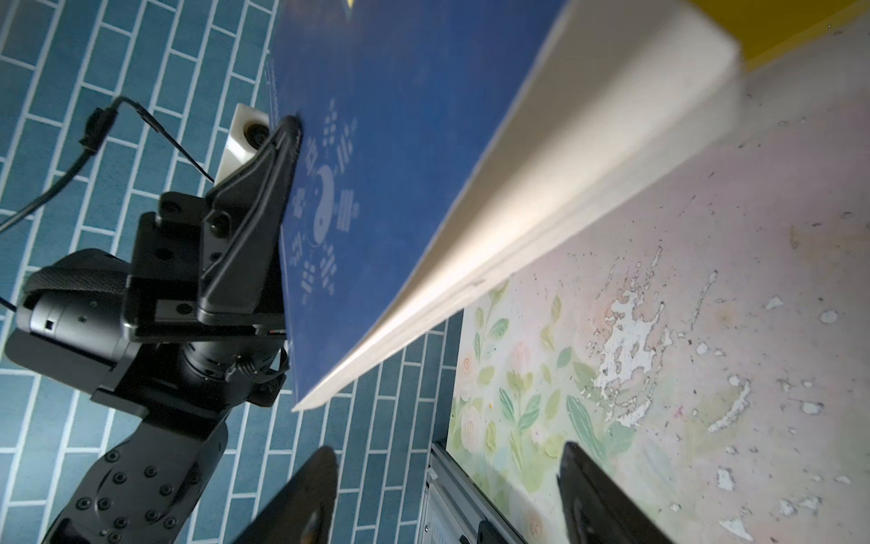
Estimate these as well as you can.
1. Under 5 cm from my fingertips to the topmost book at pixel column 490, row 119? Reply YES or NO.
NO
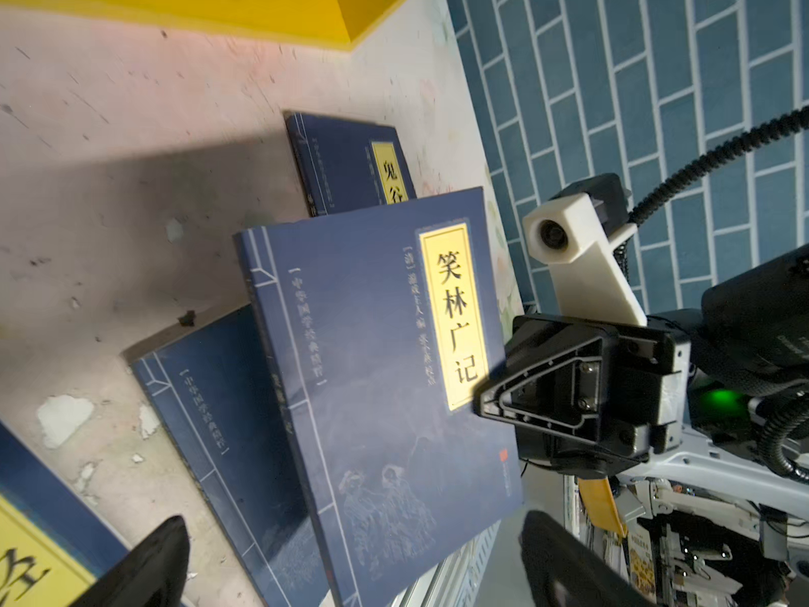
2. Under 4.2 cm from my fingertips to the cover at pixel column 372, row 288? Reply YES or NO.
NO
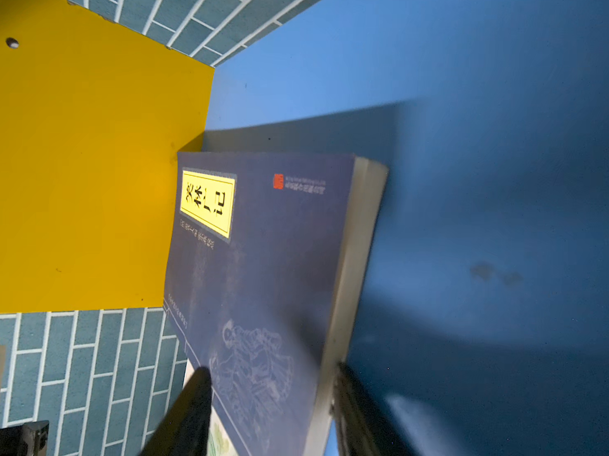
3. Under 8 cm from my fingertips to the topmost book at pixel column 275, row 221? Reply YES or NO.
YES
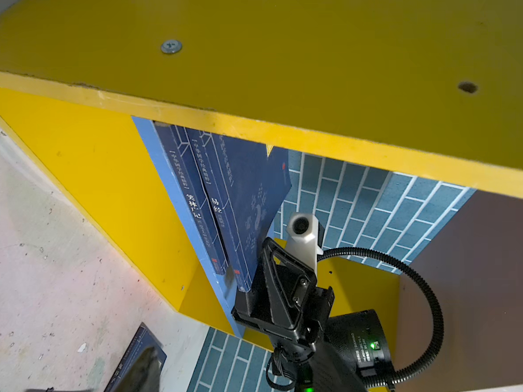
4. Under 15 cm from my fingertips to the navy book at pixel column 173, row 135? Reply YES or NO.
YES
